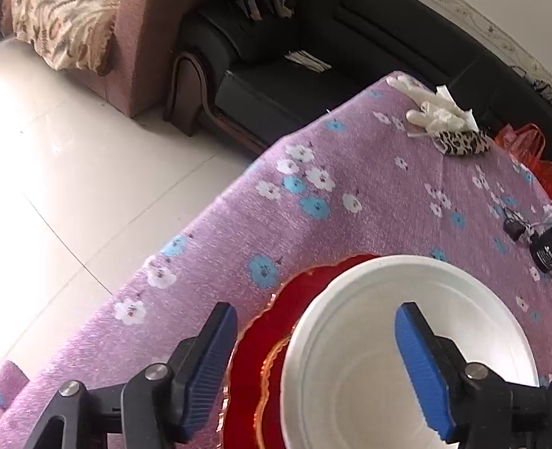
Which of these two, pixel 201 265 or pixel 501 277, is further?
pixel 501 277

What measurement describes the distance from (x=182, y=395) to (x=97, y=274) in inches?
39.48

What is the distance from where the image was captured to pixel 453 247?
12.01 inches

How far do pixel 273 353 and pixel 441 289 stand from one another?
0.326 ft

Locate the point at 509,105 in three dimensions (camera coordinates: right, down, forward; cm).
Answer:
(101.4, -53.8, 105.9)

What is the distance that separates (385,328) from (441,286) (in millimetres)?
41

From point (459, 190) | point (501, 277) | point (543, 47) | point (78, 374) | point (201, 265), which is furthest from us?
point (543, 47)

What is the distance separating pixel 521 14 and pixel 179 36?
61.61 inches

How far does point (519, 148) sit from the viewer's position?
0.875 meters

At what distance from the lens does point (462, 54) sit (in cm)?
108.2

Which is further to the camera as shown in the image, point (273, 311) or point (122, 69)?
point (122, 69)

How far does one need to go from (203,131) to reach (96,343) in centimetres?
131.7

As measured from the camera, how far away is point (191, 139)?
132.3cm

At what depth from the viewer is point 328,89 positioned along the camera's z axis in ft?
3.784

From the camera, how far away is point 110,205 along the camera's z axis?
1.038 m

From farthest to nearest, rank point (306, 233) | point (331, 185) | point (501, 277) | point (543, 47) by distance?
point (543, 47), point (501, 277), point (331, 185), point (306, 233)

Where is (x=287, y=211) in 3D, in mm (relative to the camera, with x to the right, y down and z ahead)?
(9, -10, 246)

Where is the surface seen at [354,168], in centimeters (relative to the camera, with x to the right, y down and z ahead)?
(7.7, -5.5, 30.4)

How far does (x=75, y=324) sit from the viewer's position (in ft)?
2.584

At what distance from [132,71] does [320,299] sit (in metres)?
1.242

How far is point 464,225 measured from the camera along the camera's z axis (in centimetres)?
33.8

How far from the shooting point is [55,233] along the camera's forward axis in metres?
0.908
